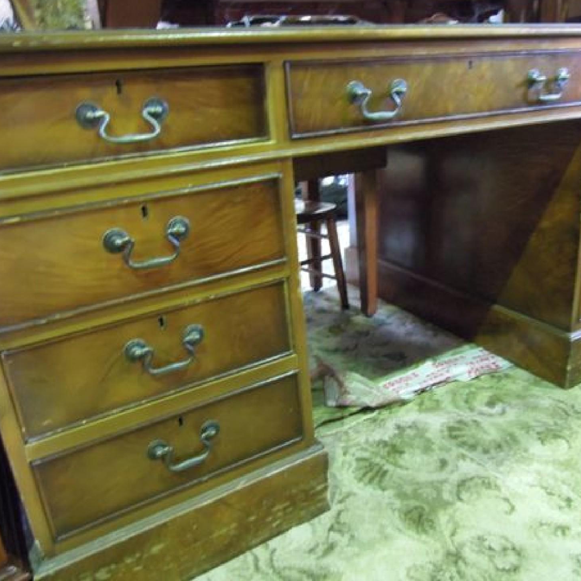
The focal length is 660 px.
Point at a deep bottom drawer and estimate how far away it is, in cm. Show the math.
Location: (177, 470)
Endpoints: (46, 502), (298, 403)
Size in the image = √((298 − 46)² + (502 − 403)²) = 271 px
True size ≈ 37.1 cm
Depth = focal length × true size ÷ size in the image = 660 × 37.1 ÷ 271 = 90.4 cm
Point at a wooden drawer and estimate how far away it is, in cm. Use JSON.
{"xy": [115, 94], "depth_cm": 78.0}
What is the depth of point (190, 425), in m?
0.914
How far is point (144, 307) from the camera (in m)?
0.848
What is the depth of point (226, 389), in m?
0.922
